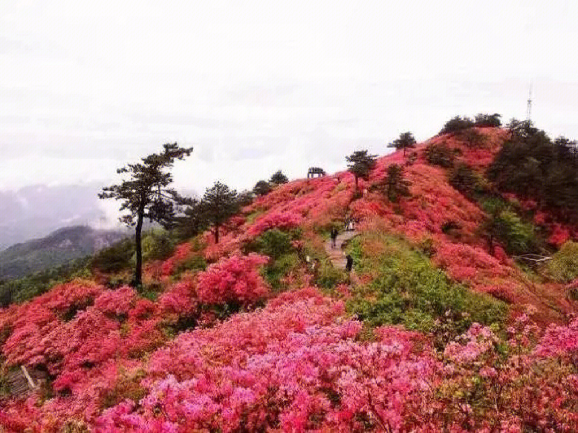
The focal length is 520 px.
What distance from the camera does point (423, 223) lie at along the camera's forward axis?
123ft

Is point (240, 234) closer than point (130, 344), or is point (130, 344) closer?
point (130, 344)

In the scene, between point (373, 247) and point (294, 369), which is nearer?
point (294, 369)

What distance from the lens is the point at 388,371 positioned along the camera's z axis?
450 inches

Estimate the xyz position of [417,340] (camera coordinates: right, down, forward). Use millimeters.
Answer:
(4009, 3876, 16188)

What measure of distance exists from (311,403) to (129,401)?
5.34 m

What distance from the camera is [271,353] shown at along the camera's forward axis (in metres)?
15.0

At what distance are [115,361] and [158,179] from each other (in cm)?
1309

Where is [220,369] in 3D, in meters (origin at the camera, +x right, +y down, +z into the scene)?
(-1.93, 4.29, 14.59)

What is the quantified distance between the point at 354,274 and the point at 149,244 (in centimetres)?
3119

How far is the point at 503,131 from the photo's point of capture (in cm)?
6738

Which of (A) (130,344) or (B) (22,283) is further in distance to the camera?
(B) (22,283)

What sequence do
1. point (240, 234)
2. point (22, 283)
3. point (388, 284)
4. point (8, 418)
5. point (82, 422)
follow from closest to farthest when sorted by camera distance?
point (82, 422) → point (8, 418) → point (388, 284) → point (240, 234) → point (22, 283)

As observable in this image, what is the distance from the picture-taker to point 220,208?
126ft

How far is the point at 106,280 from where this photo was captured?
120ft

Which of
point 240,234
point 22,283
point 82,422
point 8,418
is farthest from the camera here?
point 22,283

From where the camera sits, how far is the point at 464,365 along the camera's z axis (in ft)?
27.2

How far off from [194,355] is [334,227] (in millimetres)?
20041

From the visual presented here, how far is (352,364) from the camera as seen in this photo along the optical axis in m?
13.0

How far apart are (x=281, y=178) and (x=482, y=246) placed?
4184cm

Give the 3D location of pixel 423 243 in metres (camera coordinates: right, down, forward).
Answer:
(8.07, 1.62, 31.14)

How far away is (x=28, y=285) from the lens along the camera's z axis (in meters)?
59.7

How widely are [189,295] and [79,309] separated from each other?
28.7 ft
